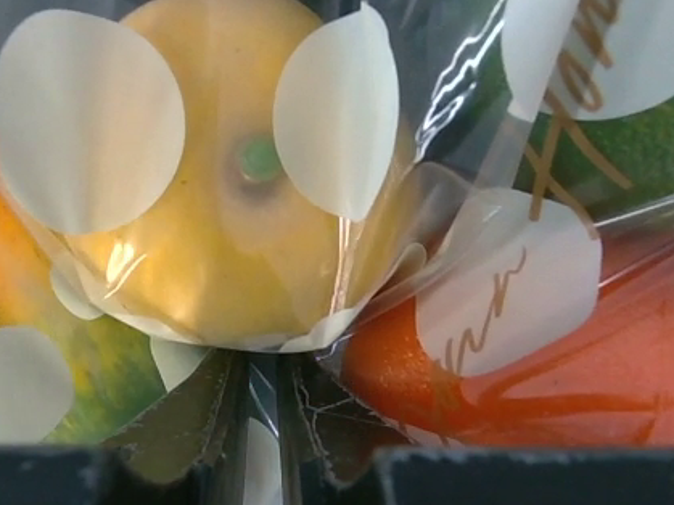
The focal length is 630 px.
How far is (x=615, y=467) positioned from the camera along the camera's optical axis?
0.04 metres

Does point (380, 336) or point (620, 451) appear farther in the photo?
point (380, 336)

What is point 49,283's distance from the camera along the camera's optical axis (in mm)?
121

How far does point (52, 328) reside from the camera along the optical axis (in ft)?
0.41

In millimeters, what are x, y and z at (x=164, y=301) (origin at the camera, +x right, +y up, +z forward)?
(-32, -9, 116)

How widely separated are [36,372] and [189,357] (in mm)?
33

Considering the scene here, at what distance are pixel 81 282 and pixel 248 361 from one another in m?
0.04

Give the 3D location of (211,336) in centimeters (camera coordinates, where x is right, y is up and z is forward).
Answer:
(-2.4, -1.6, 11.7)

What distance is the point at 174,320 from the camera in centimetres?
11.6

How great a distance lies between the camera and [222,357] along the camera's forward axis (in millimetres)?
117

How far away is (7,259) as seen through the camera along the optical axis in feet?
0.38

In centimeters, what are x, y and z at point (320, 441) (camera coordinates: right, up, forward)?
(-0.2, -2.4, 8.0)

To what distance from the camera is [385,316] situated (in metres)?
0.12

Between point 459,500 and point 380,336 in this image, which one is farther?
point 380,336

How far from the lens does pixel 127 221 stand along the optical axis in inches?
4.61

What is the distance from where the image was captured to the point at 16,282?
119 mm

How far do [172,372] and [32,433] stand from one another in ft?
0.10

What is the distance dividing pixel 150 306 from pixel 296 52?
54 millimetres

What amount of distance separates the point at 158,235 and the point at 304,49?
0.04 m

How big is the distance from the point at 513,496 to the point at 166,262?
0.301 feet
